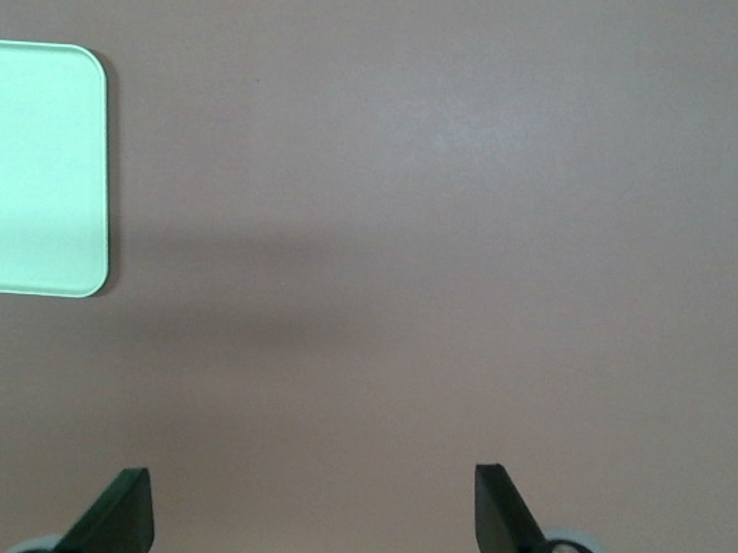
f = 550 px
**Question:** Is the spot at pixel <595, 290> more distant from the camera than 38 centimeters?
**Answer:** Yes.

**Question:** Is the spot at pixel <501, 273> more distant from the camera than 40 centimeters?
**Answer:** Yes.

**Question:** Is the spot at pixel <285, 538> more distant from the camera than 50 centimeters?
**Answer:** Yes.

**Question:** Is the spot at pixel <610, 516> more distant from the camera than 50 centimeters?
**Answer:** Yes.

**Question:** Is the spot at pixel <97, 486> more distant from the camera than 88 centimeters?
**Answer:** No.

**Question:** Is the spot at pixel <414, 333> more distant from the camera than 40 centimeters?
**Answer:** Yes.

